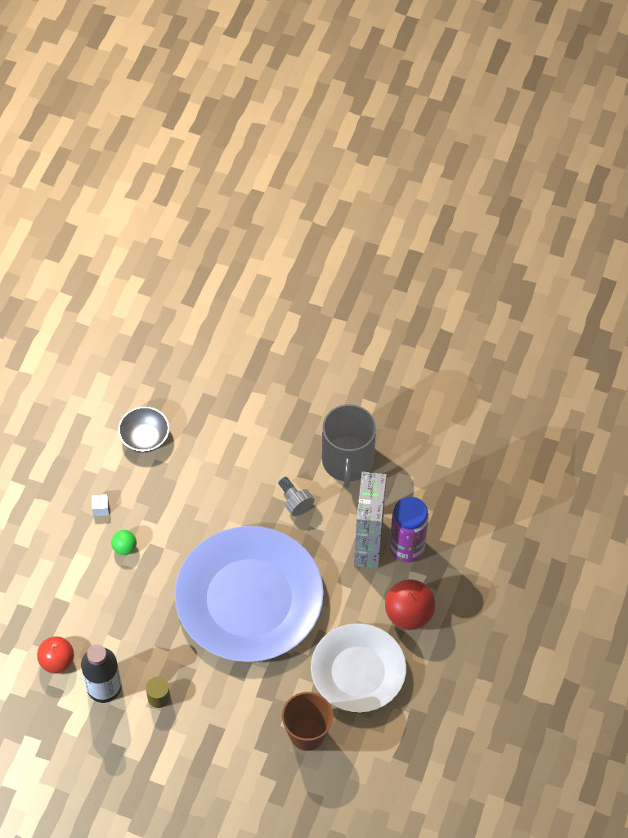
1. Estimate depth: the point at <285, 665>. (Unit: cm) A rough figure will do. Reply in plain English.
From the lens, the point at <285, 665> is about 321 centimeters away.
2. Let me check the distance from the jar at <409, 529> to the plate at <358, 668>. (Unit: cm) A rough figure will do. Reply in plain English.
The actual distance between the jar at <409, 529> and the plate at <358, 668> is close to 24 centimeters.
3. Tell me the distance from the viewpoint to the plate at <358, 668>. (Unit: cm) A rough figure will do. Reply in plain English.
The plate at <358, 668> lies at roughly 321 centimeters from the camera.
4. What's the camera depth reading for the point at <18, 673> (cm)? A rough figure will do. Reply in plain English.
Relative to the camera, the point at <18, 673> sits at a depth of 320 centimeters.
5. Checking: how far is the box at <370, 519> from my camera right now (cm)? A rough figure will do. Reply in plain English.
Seen from the camera, the box at <370, 519> lies at a depth of 315 centimeters.
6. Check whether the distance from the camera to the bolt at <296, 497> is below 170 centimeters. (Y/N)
N
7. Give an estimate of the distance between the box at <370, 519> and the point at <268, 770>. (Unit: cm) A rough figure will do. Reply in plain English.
Straight-line distance, the box at <370, 519> to the point at <268, 770>: 43 centimeters.
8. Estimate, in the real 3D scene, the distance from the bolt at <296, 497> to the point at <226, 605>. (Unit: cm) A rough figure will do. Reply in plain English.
distance from the bolt at <296, 497> to the point at <226, 605> is roughly 22 centimeters
